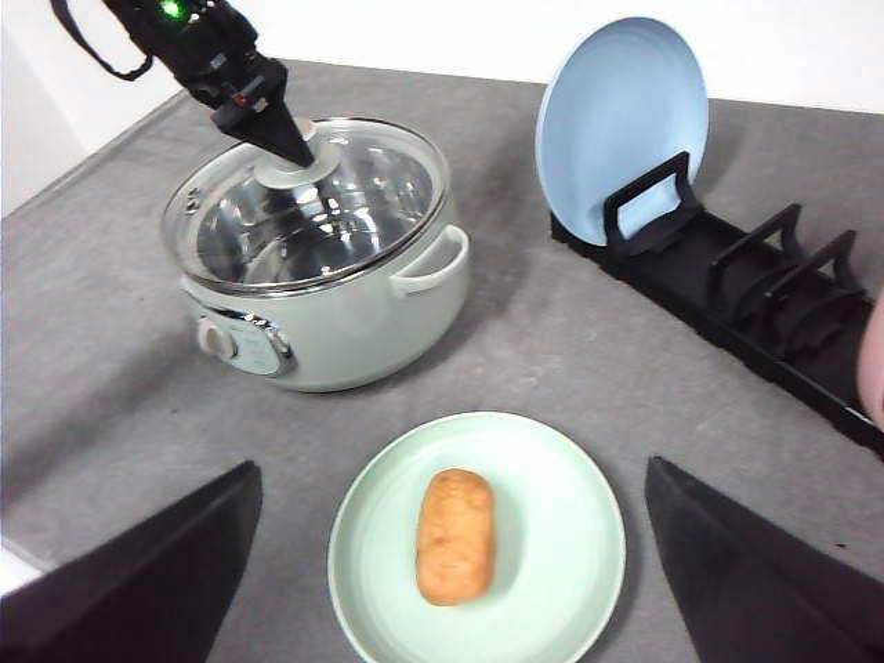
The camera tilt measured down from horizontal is 47°.
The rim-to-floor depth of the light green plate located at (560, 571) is 1.7 cm.
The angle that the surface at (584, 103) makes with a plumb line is 9°.
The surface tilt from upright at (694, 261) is 88°.
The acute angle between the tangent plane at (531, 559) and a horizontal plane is 1°.
